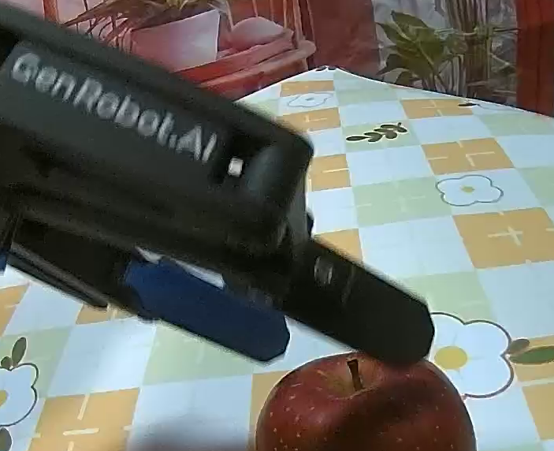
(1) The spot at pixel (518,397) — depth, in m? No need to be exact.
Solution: 0.20m
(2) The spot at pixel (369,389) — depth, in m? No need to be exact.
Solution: 0.12m
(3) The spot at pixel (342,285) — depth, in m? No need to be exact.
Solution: 0.11m
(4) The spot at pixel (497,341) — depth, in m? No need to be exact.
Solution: 0.23m
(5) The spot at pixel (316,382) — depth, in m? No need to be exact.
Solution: 0.13m
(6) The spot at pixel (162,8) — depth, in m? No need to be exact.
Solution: 0.85m
